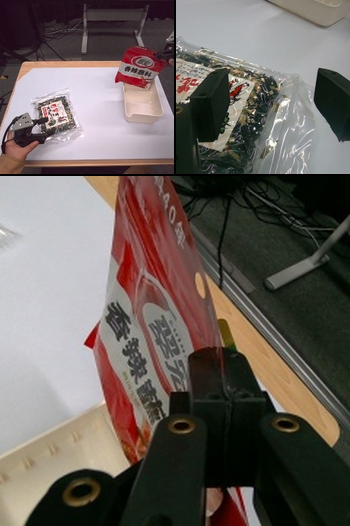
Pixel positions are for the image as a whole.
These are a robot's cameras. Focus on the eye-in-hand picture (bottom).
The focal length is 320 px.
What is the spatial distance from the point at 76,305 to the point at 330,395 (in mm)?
1244

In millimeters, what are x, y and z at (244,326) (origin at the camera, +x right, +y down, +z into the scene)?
(113, -39, 513)

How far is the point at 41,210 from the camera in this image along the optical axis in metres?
0.48

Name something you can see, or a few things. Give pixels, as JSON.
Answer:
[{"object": "packet", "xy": [159, 315]}]

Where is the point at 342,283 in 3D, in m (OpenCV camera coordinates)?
(0.919, -0.373, 1.700)

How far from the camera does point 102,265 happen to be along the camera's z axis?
1.526ft

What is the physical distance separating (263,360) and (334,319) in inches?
49.81

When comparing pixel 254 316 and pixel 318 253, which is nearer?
pixel 254 316

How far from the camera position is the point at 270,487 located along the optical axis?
0.221 feet

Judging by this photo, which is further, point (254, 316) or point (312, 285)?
point (312, 285)

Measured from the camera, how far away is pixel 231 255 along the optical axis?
1559 millimetres

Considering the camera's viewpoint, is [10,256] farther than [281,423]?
Yes

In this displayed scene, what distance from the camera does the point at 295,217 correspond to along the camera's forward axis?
6.009ft

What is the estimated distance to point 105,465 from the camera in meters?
0.34

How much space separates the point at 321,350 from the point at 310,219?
3.010 feet

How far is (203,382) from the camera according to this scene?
87 mm

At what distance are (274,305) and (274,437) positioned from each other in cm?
151.1

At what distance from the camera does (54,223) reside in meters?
0.47
